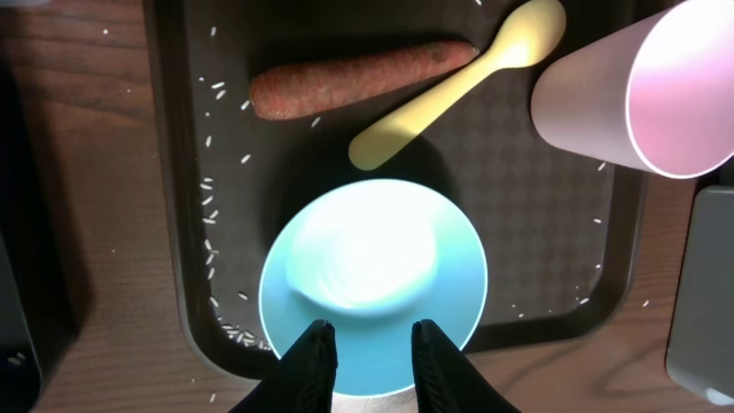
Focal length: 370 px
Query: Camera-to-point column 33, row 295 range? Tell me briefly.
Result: About 173 mm.
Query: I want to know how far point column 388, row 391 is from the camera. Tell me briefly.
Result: It's roughly 196 mm from the lens.
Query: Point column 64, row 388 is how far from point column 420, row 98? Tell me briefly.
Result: About 268 mm, straight-line.
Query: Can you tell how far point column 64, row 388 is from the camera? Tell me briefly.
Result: Close to 216 mm.
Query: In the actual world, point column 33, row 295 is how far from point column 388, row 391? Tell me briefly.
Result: Around 178 mm.
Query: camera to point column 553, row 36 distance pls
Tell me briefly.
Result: Depth: 222 mm.
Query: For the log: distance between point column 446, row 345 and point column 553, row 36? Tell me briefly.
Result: 216 mm or so.
